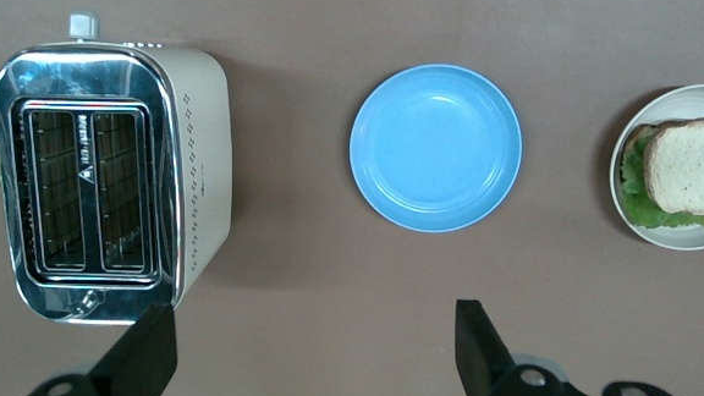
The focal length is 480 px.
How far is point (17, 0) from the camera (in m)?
0.550
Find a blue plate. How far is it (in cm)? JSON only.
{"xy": [435, 139], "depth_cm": 56.1}
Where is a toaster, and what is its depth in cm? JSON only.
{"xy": [115, 131], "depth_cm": 41.1}
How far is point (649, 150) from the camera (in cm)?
52.2
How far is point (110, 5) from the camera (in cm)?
55.0
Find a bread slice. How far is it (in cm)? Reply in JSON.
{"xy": [691, 155], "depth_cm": 51.5}
